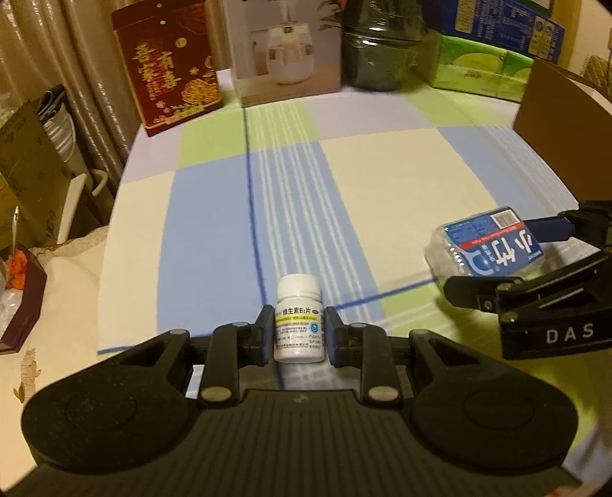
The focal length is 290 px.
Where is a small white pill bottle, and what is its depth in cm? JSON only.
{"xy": [298, 316], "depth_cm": 14.0}
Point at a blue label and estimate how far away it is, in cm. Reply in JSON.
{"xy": [496, 244], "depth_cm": 15.5}
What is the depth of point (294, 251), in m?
0.20
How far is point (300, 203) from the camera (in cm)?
22.5
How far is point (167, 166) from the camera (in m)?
0.27
